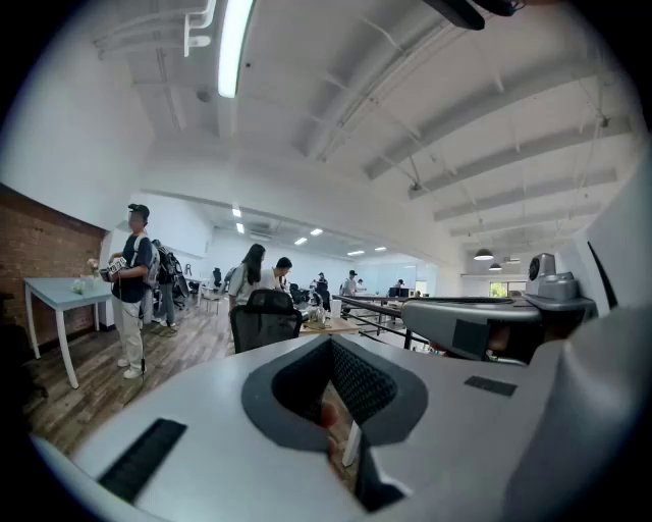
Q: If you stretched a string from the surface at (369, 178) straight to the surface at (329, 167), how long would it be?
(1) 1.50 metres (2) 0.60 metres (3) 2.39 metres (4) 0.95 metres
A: 4
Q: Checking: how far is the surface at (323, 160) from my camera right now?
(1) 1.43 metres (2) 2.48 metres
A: 2
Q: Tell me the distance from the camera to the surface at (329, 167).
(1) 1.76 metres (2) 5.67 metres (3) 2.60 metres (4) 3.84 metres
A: 3
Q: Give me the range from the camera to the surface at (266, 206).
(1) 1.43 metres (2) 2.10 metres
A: 2
